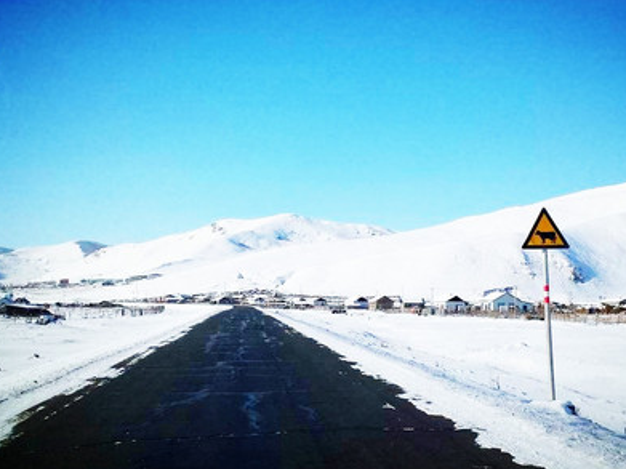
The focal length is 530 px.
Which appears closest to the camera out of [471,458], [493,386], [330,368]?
[471,458]

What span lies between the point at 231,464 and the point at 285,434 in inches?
63.4

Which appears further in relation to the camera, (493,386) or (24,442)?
(493,386)

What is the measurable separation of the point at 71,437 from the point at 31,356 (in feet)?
54.0

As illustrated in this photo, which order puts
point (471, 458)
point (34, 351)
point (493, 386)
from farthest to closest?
point (34, 351) → point (493, 386) → point (471, 458)

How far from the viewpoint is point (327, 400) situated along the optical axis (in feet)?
35.0

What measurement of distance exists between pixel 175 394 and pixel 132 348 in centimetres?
1423

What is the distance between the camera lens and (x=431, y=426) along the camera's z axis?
8.08 meters

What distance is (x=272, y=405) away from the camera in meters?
10.3

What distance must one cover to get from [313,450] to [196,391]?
6.08m

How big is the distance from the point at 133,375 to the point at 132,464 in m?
9.35

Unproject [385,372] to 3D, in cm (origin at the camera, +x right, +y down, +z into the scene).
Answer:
(213, 405, 1524)

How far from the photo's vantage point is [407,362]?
710 inches

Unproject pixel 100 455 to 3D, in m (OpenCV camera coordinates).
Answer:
(-2.69, 2.85, 7.07)

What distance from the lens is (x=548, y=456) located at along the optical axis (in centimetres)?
613

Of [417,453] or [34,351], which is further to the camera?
[34,351]

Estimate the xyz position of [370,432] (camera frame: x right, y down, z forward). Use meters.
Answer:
(0.87, 2.97, 7.79)

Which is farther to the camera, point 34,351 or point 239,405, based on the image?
point 34,351

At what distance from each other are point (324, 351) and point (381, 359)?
3669 mm

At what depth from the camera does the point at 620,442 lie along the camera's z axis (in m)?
6.61

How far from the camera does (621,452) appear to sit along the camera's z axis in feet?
20.0

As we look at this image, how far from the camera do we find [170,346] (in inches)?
988

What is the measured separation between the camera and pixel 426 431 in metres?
7.79
